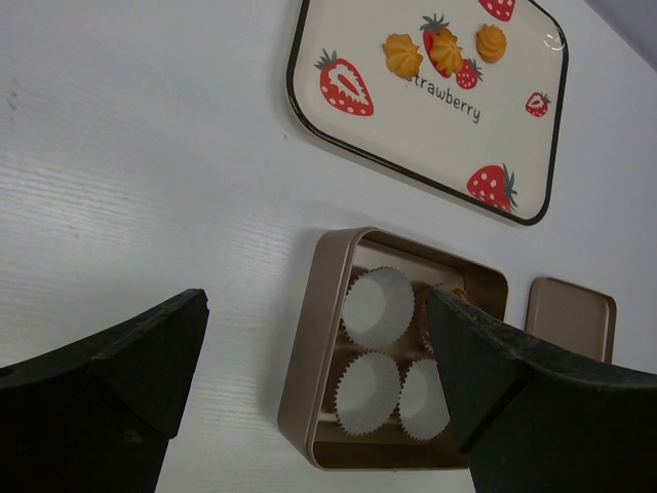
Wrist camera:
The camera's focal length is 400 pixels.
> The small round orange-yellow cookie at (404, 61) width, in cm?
That'd be about 3 cm.
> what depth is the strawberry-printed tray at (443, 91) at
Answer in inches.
Around 16 in.
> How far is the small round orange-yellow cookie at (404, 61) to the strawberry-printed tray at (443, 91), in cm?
It comes to 7 cm.
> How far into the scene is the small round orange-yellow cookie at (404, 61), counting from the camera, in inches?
15 in or so.
